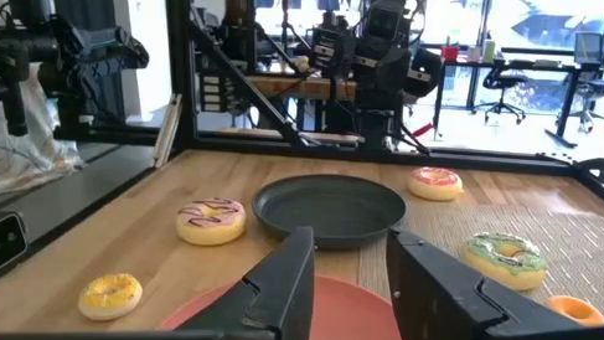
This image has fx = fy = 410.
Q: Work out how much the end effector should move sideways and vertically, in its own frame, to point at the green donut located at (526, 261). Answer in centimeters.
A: right 19.3 / down 15.5
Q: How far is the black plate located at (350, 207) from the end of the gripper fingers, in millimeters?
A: 444
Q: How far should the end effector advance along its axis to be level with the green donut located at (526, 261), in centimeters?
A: 24.6
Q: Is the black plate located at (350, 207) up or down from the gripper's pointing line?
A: down
